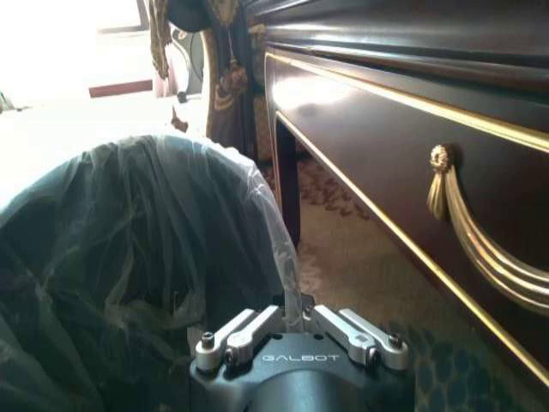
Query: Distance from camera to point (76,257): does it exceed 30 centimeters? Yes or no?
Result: no
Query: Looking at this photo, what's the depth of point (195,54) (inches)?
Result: Roughly 101 inches from the viewpoint.
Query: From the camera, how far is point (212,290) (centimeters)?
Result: The depth is 24 centimeters.
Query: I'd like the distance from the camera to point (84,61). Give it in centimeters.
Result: It's 305 centimeters away.
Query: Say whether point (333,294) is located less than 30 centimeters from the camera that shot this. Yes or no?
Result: no
